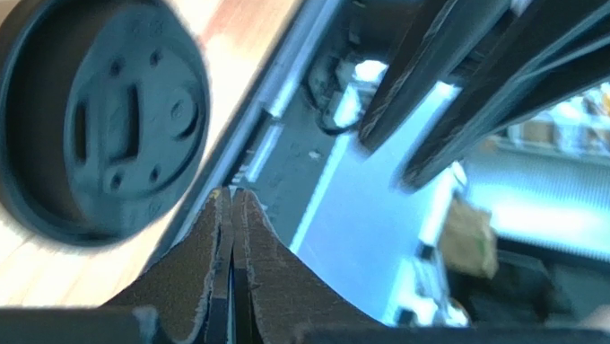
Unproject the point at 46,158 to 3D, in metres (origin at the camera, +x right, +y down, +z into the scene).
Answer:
(-0.070, -0.003, 0.150)

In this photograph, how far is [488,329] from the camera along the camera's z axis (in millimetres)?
35

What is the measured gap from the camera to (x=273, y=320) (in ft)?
0.239

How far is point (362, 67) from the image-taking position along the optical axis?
1.848 ft

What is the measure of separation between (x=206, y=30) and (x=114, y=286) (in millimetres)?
168

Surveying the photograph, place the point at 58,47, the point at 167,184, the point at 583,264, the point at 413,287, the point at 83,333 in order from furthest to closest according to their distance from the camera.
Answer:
1. the point at 583,264
2. the point at 413,287
3. the point at 167,184
4. the point at 58,47
5. the point at 83,333

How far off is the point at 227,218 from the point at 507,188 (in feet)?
14.752

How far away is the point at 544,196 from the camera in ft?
14.119

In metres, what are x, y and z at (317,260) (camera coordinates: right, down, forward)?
(0.010, 0.084, 0.577)

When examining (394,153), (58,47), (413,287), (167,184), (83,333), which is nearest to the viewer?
(83,333)

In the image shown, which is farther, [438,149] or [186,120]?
[186,120]

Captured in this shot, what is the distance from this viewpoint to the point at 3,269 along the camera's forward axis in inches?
10.17

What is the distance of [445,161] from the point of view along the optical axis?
0.155m

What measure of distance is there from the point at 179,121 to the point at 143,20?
0.037 meters

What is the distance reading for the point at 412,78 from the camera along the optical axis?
154 millimetres

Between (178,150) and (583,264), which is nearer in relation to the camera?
(178,150)

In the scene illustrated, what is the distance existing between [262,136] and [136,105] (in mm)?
282

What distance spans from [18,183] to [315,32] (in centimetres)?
36.9

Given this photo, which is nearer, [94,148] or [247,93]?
[94,148]

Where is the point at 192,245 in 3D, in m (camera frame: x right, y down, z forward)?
(-0.020, 0.013, 0.104)

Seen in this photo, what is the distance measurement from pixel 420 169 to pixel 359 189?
498 millimetres

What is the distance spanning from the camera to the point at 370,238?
0.711 m

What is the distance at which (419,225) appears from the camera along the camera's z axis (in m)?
0.901
